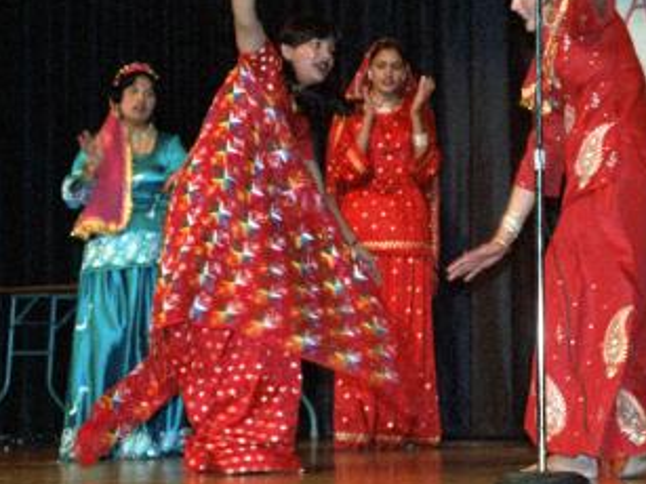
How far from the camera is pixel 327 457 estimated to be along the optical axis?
224 inches

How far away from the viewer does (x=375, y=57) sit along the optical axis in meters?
6.63

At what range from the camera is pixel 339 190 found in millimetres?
6766

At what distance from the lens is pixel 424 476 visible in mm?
4558

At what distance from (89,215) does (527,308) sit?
73.6 inches

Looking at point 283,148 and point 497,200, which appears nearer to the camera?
point 283,148

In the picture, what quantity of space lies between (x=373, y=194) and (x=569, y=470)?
9.72ft

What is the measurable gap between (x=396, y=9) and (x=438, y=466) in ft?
9.05

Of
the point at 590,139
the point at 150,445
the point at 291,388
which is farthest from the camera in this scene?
the point at 150,445

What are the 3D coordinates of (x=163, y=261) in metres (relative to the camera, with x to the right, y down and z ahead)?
(-0.47, 0.06, 4.82)

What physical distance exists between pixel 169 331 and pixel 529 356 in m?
2.37

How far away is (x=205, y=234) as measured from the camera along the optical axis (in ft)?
15.6

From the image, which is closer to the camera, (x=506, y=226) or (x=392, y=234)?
(x=506, y=226)

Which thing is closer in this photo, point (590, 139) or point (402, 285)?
point (590, 139)

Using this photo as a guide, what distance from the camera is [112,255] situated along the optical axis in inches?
245

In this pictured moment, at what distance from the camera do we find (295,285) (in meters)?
4.80

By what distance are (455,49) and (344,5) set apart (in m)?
0.65

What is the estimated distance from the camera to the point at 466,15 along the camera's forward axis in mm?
6977

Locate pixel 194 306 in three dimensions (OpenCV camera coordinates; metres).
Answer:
(-0.37, 0.18, 4.69)

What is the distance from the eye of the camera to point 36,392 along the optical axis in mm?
8166

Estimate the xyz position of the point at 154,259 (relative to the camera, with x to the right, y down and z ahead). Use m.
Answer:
(-0.63, 0.07, 6.17)

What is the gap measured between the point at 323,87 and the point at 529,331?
1.36 metres

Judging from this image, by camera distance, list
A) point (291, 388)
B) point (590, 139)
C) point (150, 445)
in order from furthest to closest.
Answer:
point (150, 445), point (291, 388), point (590, 139)
